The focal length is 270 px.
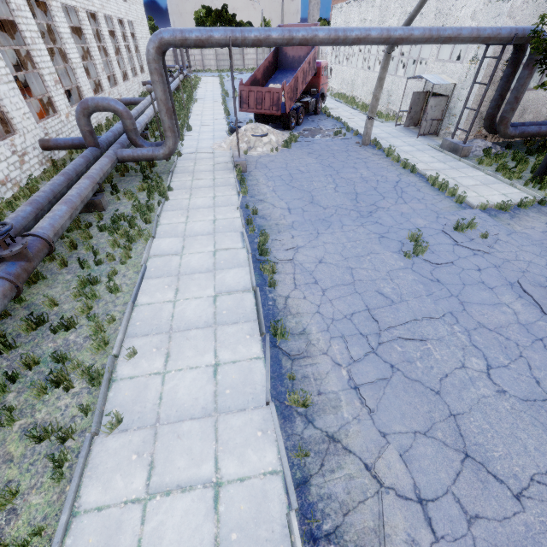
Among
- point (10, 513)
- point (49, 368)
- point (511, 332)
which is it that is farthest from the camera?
point (511, 332)

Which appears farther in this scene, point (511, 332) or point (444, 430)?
point (511, 332)

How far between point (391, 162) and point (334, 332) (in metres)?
12.1

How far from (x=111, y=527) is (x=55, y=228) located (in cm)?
714

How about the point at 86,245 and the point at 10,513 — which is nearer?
the point at 10,513

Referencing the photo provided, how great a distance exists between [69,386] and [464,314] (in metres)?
8.61

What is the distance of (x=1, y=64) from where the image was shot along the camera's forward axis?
12.0 metres

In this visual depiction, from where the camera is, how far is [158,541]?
3.61m

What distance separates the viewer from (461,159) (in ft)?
47.6

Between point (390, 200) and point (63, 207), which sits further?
point (390, 200)

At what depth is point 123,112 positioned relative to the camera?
478 inches

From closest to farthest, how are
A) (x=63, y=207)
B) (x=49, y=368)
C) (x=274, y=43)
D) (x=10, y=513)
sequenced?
(x=10, y=513)
(x=49, y=368)
(x=63, y=207)
(x=274, y=43)

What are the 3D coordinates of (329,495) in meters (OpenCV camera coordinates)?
(0.81, 3.21, 3.96)

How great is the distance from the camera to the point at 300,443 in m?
4.47

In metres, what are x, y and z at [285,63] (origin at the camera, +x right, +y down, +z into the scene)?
(0.93, -15.78, 20.56)

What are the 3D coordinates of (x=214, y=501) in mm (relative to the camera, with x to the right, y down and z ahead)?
(-851, 3263, 3918)

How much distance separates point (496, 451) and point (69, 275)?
10281 millimetres

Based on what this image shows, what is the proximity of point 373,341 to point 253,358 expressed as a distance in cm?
260

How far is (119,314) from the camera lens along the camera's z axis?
6621mm

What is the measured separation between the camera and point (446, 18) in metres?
16.6

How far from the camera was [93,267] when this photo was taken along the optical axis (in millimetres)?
8008

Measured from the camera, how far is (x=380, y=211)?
10453 millimetres

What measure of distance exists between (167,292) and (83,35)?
25.4m
